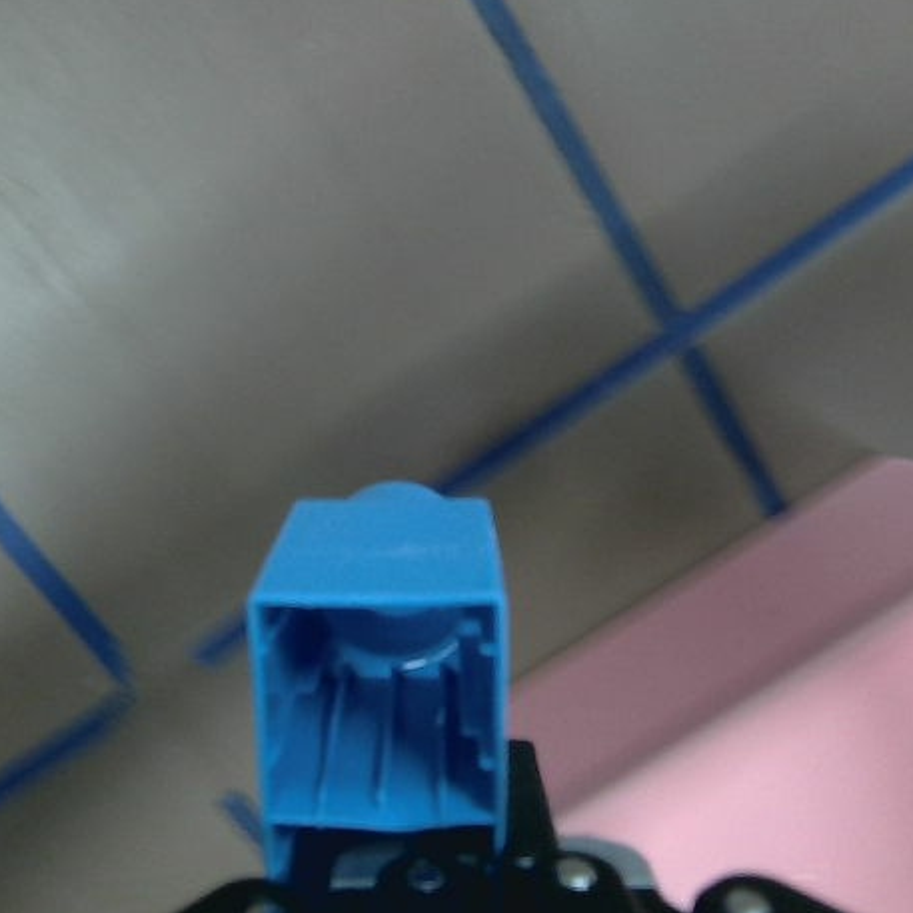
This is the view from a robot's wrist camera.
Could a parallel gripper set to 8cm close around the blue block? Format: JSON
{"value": true}
